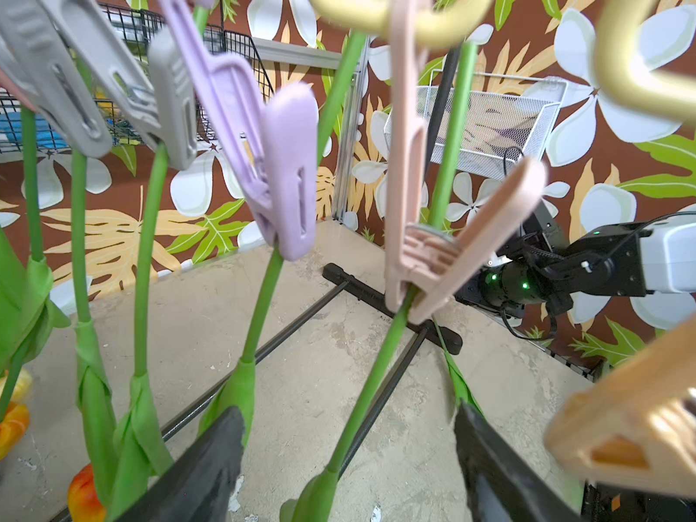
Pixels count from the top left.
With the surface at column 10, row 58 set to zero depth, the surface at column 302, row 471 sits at 256 mm.
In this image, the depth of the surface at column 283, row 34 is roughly 570 mm.
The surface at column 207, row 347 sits 471 mm from the camera.
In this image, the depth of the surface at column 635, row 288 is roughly 260 mm.
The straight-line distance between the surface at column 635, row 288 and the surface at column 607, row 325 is 390 mm.
